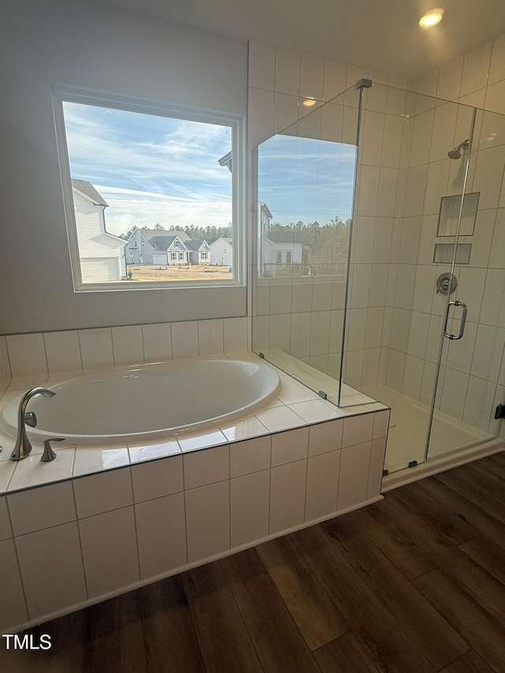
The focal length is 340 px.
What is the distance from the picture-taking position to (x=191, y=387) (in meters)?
2.20

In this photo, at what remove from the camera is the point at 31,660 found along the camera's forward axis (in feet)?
3.49

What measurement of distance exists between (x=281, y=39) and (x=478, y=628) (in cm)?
302

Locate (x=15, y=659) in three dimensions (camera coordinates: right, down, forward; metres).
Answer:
(-0.75, 1.03, 1.06)

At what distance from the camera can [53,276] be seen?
1.92m

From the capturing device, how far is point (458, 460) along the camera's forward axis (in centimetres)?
208

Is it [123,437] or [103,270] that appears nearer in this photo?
[123,437]

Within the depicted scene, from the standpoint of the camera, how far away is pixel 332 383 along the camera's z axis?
1.88m

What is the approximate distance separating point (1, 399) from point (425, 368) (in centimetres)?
273

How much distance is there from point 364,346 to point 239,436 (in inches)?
68.4

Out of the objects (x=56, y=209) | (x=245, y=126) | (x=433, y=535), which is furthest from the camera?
(x=245, y=126)

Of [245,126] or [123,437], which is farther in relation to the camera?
[245,126]

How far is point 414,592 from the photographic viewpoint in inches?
50.7

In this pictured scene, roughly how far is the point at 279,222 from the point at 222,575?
196 centimetres

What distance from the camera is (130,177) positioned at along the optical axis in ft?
6.84

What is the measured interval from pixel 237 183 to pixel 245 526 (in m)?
2.09

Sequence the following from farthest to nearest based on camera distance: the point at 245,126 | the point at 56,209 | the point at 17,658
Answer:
the point at 245,126 → the point at 56,209 → the point at 17,658

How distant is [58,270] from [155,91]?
3.86ft

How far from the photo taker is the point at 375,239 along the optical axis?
264cm

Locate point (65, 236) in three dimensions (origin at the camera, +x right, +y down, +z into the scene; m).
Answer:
(-1.06, -0.57, 1.90)

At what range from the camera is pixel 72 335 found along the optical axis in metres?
2.04

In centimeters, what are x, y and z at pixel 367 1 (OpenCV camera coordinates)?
(58, -170, 171)
